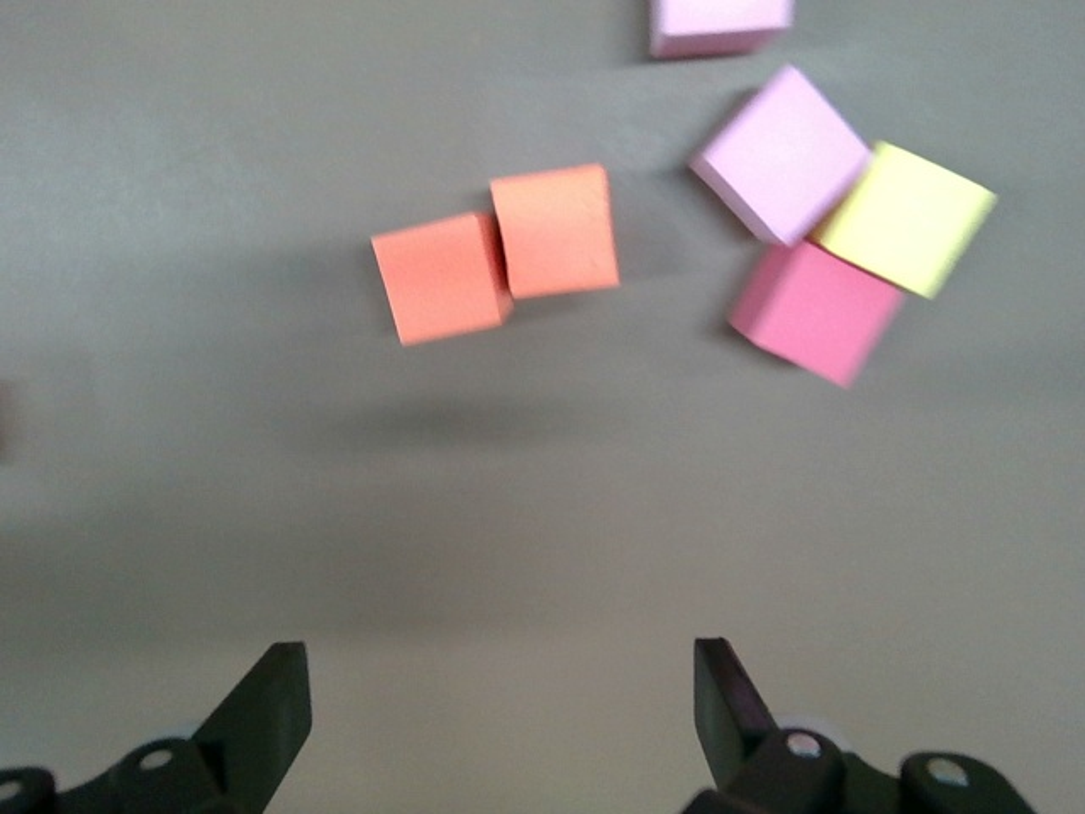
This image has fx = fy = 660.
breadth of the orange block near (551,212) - 6 centimeters
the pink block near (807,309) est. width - 8 centimeters
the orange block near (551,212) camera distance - 35 centimeters
